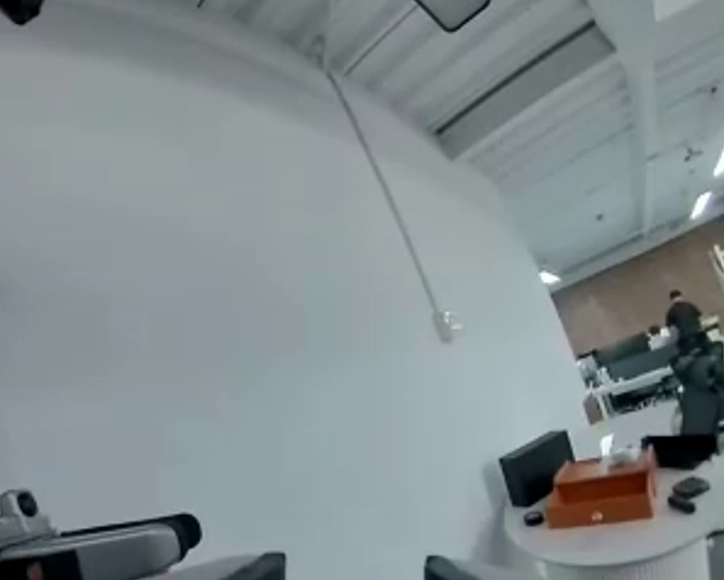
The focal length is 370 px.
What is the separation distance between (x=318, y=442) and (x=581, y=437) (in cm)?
128.4

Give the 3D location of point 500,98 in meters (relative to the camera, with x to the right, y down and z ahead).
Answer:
(0.772, -1.104, 2.017)

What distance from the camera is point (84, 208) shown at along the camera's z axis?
52.0 centimetres

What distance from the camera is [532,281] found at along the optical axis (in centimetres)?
246.3

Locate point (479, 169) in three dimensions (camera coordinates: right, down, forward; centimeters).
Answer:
(87.3, -92.9, 278.4)

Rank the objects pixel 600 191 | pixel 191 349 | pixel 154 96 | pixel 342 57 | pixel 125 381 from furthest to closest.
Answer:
pixel 600 191
pixel 342 57
pixel 154 96
pixel 191 349
pixel 125 381

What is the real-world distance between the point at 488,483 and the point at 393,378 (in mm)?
474

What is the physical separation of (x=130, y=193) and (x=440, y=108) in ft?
6.227

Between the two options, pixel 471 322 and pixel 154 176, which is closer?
pixel 154 176

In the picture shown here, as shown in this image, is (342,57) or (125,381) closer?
(125,381)

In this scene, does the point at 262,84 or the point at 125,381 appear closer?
the point at 125,381

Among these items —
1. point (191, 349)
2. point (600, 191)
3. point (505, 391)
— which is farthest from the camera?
point (600, 191)

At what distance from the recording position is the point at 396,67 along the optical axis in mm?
1702

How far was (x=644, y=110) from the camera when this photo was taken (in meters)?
2.243

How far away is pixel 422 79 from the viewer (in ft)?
5.988

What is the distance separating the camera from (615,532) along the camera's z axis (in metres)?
0.551

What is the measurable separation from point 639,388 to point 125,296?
4.921 m

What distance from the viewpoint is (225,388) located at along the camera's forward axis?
0.545m

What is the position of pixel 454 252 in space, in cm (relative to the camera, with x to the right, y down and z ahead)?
(38.2, -16.3, 154.6)

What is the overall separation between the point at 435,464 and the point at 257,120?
3.324 ft

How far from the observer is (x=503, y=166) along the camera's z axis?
2845 millimetres

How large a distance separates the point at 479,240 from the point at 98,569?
196.4cm

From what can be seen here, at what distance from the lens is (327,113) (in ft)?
4.360
